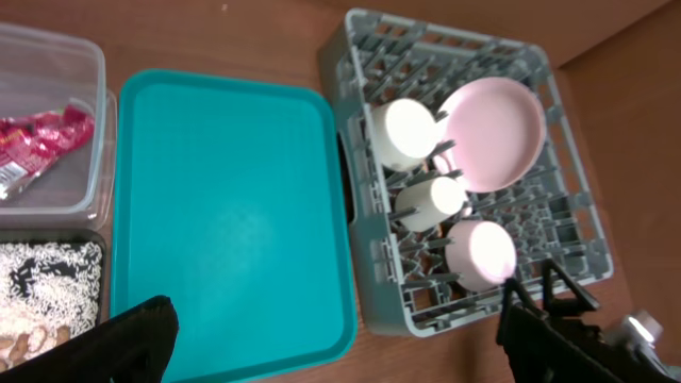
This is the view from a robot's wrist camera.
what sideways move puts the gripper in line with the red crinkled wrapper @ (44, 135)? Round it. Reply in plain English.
Probably 33 cm left.
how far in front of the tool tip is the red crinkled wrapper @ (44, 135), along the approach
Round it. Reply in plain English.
30 cm in the pointing direction.
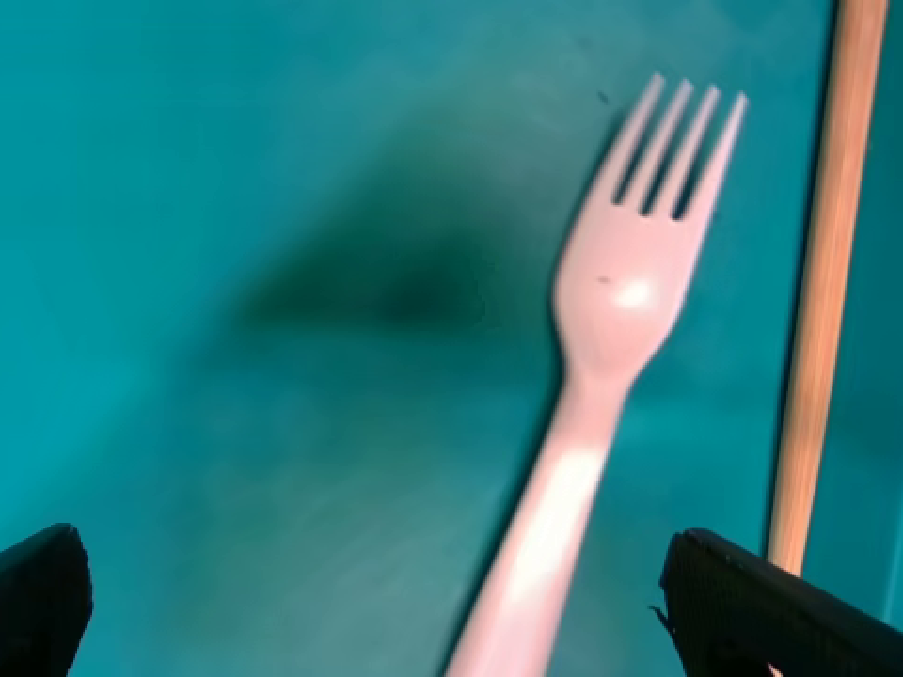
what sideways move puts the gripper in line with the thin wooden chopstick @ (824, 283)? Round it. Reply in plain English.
Probably 9 cm right.
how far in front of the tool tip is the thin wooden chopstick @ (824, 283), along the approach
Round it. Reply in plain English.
5 cm in the pointing direction.
